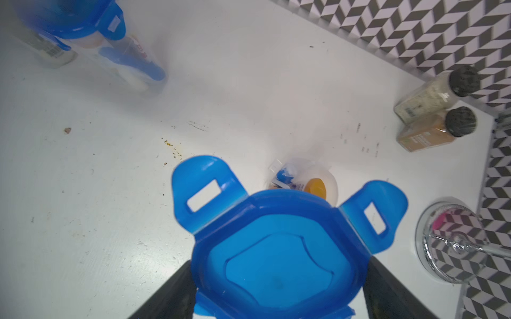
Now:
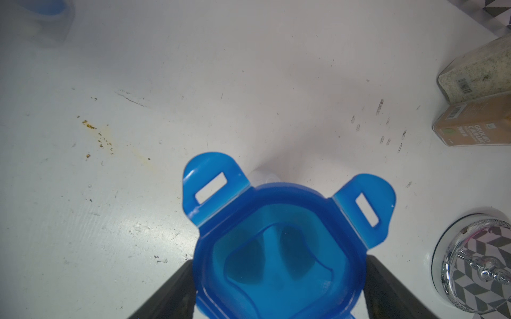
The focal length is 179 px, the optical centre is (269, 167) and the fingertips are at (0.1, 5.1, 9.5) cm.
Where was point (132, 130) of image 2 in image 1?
[195, 146]
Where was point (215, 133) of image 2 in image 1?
[250, 148]
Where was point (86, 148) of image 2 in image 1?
[164, 158]
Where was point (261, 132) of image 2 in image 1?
[280, 147]
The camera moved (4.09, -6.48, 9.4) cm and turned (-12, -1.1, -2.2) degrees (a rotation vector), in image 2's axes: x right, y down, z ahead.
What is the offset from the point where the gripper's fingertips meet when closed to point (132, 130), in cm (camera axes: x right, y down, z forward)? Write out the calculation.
Same point in image 1: (195, 146)
Lens distortion: small
Corrected for the turn = (195, 146) rotated by (12, 1.1, 2.2) degrees = (197, 104)
Disparity in x = 197 − 132 = 65 px
Pixels from centre = 197 − 269 = -72 px
Depth = (focal length × move right − pixels from centre × move ahead) ÷ disparity = (179 × 4.09 − (-72) × 9.4) ÷ 65 = (732.11 − (-676.8)) ÷ 65 = 1408.91 ÷ 65 = 21.7 cm
Right of the camera ≈ -16.7 cm
Down from the camera ≈ -4.1 cm
From the fingertips = (right, down, depth) − fingertips = (-16.7, -4.1, 21.7) − (0.1, 5.1, 9.5) = (-16.8, -9.2, 12.2) cm
If I closed now, would that point be between the fingertips? no
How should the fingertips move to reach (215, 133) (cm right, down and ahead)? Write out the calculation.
Same point in image 1: (250, 148)
Lens distortion: small
Corrected for the turn = (250, 148) rotated by (12, 1.1, 2.2) degrees = (254, 108)
Disparity in x = 254 − 215 = 39 px
Pixels from centre = 254 − 269 = -15 px
Depth = (focal length × move right − pixels from centre × move ahead) ÷ disparity = (179 × 4.09 − (-15) × 9.4) ÷ 39 = (732.11 − (-141)) ÷ 39 = 873.11 ÷ 39 = 22.4 cm
Right of the camera ≈ -6.8 cm
Down from the camera ≈ -3.9 cm
From the fingertips = (right, down, depth) − fingertips = (-6.8, -3.9, 22.4) − (0.1, 5.1, 9.5) = (-6.9, -9.0, 12.9) cm
If I closed now, would that point be between the fingertips? no
